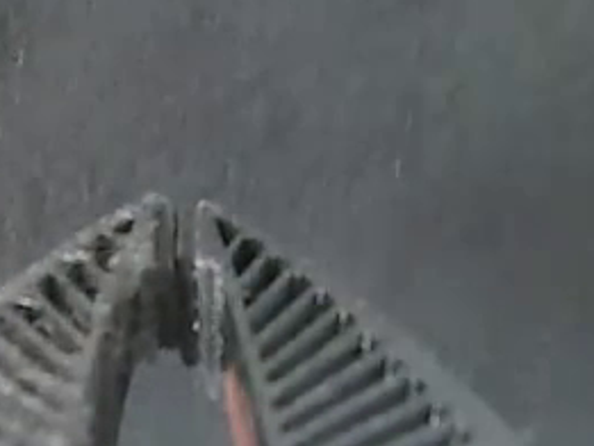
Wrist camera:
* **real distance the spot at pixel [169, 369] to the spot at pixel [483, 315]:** 2.7 inches
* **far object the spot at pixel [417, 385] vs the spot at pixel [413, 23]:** The spot at pixel [413, 23]
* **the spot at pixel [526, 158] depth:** 9.3 inches
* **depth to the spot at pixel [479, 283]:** 9.1 inches
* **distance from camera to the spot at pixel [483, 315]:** 9.1 inches
